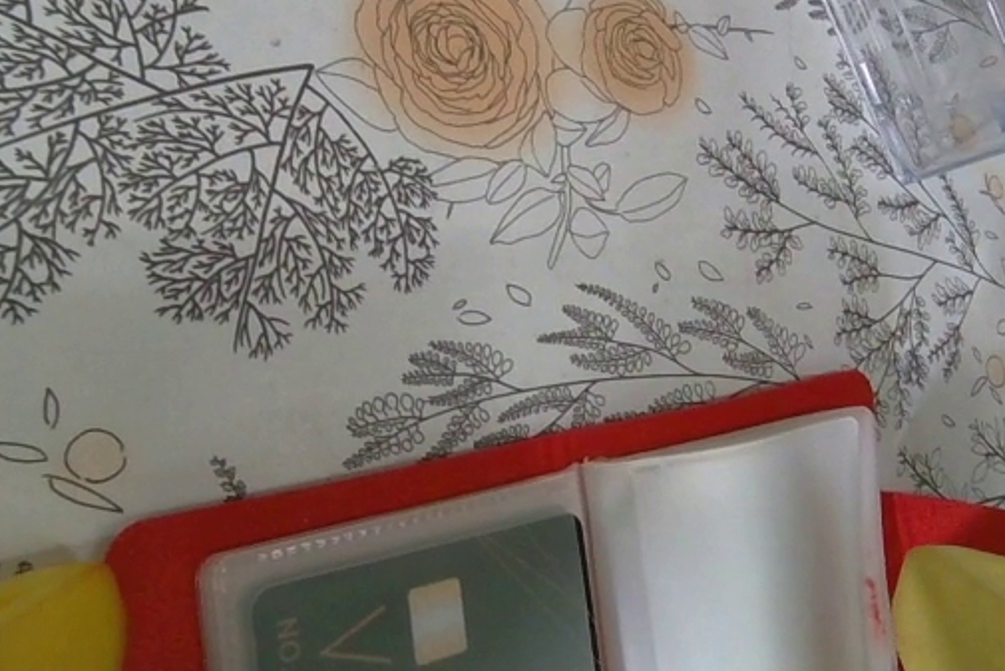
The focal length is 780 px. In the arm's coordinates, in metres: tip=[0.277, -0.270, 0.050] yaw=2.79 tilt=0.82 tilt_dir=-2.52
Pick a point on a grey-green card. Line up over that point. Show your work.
Grey-green card: pixel (434, 666)
Spot straight below the gripper: (425, 572)
Error right in the picture ~ 0.002 m
Error up in the picture ~ -0.013 m
Picture right, in the arm's axes = (cos(yaw), sin(yaw)) = (cos(2.79), sin(2.79)) = (-0.939, 0.344)
Picture up, in the arm's axes = (-sin(yaw), cos(yaw)) = (-0.344, -0.939)
Move = error right * picture right + error up * picture up = 0.002 * (-0.939, 0.344) + (-0.013) * (-0.344, -0.939) = (0.003, 0.013) m
New position = tip + move = (0.277, -0.270) + (0.003, 0.013) = (0.280, -0.257) m
Length of the move = sqrt(0.003**2 + 0.013**2) = 0.013 m
Already lined up (within 0.02 m)? 0.013 < 0.02, so yes
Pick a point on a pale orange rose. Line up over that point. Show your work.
Pale orange rose: pixel (452, 24)
Spot straight below the gripper: (425, 572)
Error right in the picture ~ 0.008 m
Error up in the picture ~ 0.095 m
Picture right, in the arm's axes = (cos(yaw), sin(yaw)) = (cos(2.79), sin(2.79)) = (-0.939, 0.344)
Picture up, in the arm's axes = (-sin(yaw), cos(yaw)) = (-0.344, -0.939)
Move = error right * picture right + error up * picture up = 0.008 * (-0.939, 0.344) + 0.095 * (-0.344, -0.939) = (-0.040, -0.086) m
New position = tip + move = (0.277, -0.270) + (-0.040, -0.086) = (0.237, -0.356) m
Length of the move = sqrt((-0.040)**2 + (-0.086)**2) = 0.095 m
Already lined up (within 0.02 m)? 0.095 >= 0.02, so no
